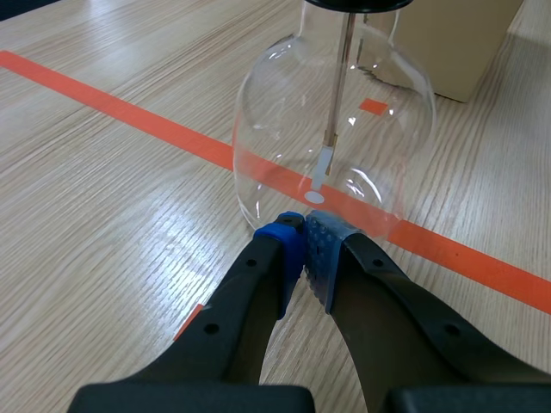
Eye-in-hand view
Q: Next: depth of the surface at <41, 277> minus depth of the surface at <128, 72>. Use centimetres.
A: -12.4
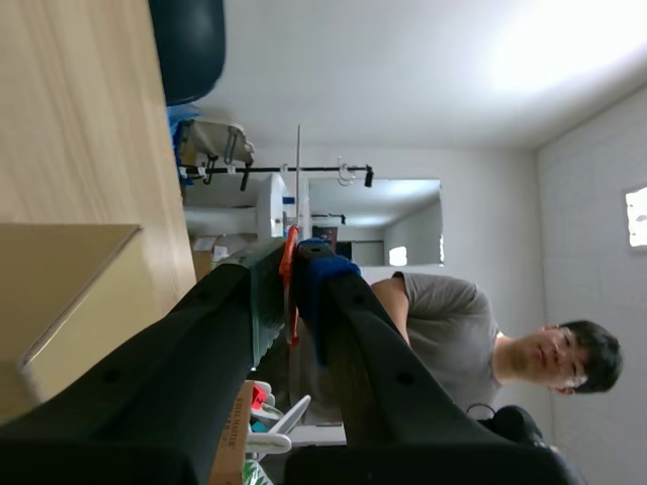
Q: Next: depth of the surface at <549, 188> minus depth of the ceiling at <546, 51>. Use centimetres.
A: 93.5
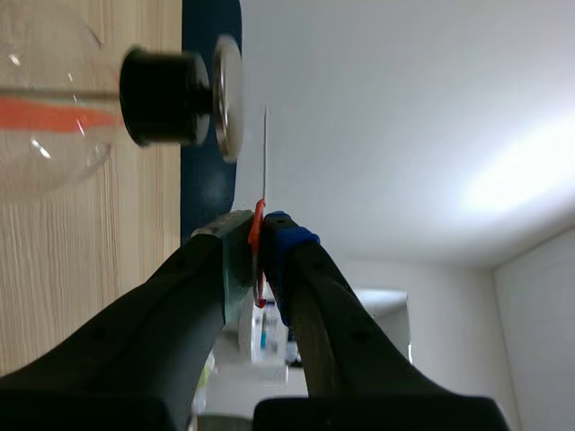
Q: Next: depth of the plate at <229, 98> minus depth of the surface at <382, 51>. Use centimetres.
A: -93.6
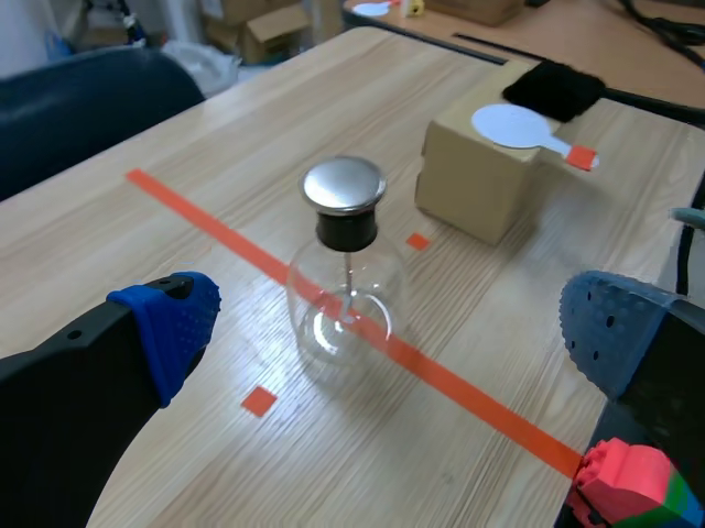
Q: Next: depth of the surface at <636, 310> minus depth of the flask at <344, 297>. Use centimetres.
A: -21.5
